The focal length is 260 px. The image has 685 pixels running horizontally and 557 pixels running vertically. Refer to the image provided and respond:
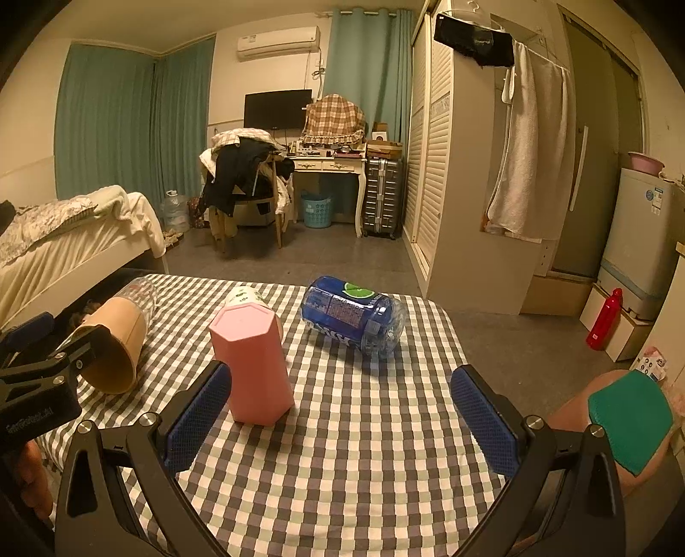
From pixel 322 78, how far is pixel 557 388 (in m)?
3.07

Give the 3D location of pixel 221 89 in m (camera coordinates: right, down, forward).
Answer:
(-1.399, -2.276, 2.161)

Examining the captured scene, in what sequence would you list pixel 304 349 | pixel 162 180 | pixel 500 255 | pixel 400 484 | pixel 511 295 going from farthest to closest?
pixel 162 180
pixel 511 295
pixel 500 255
pixel 304 349
pixel 400 484

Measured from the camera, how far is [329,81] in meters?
2.06

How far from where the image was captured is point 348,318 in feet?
0.90

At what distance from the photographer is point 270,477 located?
160 mm

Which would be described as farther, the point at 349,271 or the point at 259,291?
the point at 349,271

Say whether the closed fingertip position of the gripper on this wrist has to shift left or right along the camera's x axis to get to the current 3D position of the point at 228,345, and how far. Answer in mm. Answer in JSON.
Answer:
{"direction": "left", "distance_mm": 79}

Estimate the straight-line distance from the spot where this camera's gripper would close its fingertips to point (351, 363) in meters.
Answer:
0.16

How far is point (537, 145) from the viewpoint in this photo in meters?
0.81

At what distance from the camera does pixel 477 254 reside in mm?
1164

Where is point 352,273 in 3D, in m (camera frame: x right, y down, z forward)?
(0.067, -0.087, 1.703)

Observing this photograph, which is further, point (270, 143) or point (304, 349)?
point (270, 143)

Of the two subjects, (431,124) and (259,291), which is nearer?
(259,291)

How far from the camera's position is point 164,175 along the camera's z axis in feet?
8.99

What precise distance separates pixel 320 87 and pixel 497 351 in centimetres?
271.8

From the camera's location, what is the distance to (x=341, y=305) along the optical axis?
0.28 m

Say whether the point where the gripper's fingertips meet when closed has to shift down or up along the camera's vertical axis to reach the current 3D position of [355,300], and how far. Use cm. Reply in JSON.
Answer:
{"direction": "up", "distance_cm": 2.3}

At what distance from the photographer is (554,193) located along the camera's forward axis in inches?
36.26

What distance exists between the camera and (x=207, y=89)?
2181mm

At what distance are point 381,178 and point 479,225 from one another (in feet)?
4.02

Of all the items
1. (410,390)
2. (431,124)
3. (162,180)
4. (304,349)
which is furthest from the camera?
(162,180)

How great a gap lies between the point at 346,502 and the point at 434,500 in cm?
6.8

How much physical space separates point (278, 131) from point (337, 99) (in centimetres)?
69.6

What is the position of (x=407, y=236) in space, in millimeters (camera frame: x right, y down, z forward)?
(539, -423, 2128)

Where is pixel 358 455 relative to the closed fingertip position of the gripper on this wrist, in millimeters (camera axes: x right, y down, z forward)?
(12, 101, 55)

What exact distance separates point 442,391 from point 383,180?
83.83 inches
